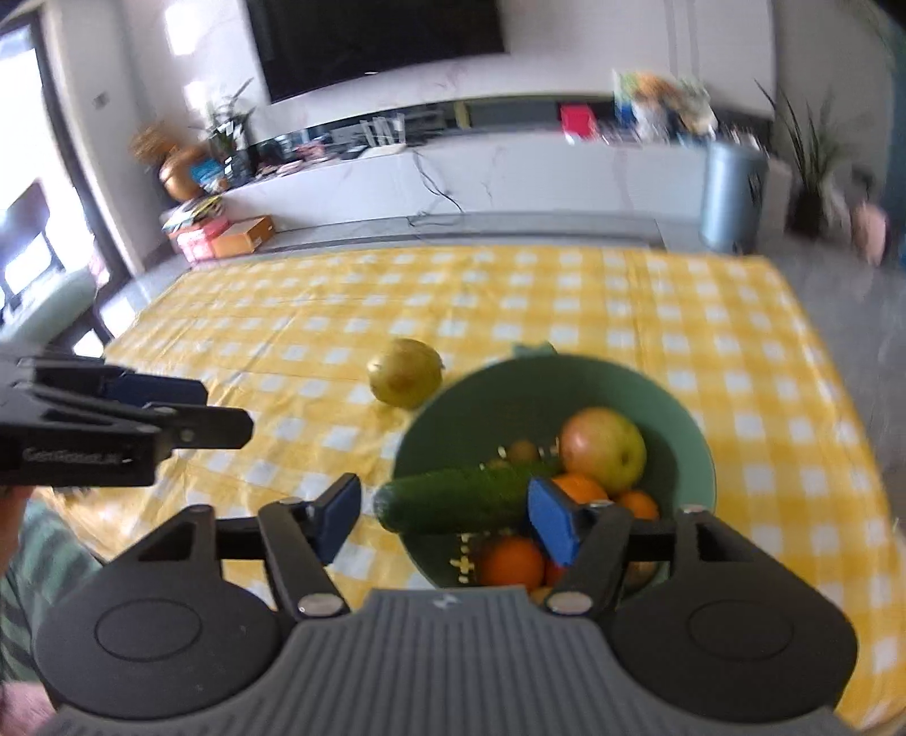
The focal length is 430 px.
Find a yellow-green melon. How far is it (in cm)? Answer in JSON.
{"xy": [405, 372], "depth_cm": 35.8}
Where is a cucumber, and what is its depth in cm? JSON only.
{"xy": [459, 501], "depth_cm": 22.2}
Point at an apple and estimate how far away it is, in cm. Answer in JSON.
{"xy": [603, 449], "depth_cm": 25.2}
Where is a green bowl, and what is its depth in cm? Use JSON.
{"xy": [493, 391], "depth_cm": 30.5}
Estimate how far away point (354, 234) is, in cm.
178.5
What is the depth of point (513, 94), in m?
1.54
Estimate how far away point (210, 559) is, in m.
0.06
